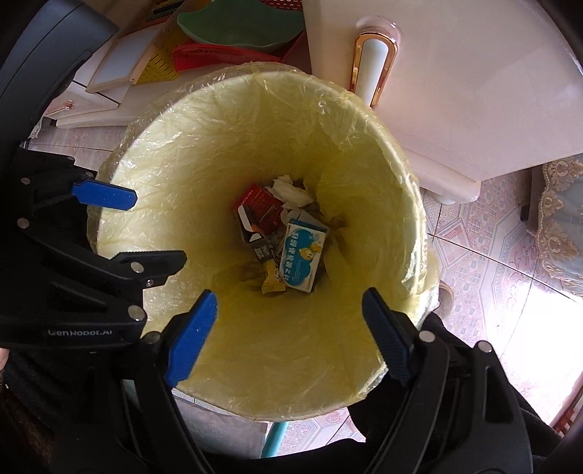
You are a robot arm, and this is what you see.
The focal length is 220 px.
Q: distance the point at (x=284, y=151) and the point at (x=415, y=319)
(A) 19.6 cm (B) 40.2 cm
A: (A) 19.6 cm
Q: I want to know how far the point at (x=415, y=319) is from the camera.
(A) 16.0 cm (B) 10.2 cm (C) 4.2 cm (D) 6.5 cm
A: (B) 10.2 cm
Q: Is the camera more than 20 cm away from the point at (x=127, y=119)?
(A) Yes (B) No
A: (A) Yes
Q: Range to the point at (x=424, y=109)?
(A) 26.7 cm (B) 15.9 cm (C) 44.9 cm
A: (B) 15.9 cm
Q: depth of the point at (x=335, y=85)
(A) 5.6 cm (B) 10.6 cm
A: (B) 10.6 cm
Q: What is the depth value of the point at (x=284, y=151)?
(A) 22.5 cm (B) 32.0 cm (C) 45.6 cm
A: (A) 22.5 cm
